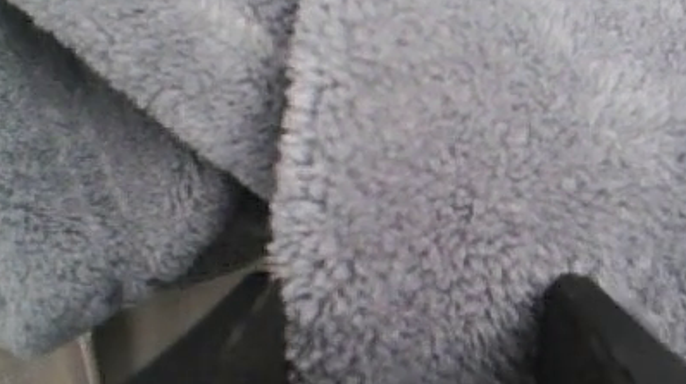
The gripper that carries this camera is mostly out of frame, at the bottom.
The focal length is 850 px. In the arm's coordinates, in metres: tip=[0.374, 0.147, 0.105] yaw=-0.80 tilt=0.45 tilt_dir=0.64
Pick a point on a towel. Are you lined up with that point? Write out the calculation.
Towel: at (514, 26)
Going straight down, the gripper lands at: (418, 380)
Gap right in the picture ≈ 0.013 m
Gap up in the picture ≈ 0.050 m
Picture right, in the arm's axes = (cos(yaw), sin(yaw)) = (cos(-0.80), sin(-0.80)) = (0.697, -0.717)
Picture up, in the arm's axes = (-sin(yaw), cos(yaw)) = (0.717, 0.697)
Move = gap right · picture right + gap up · picture up = 0.013 · (0.697, -0.717) + 0.050 · (0.717, 0.697) = (0.045, 0.026) m
Goal = tip + move = (0.374, 0.147) + (0.045, 0.026) = (0.419, 0.173) m
Length of the move = √(0.045² + 0.026²) = 0.052 m
Lined up (within 0.02 m)? 0.052 ≥ 0.02, so no
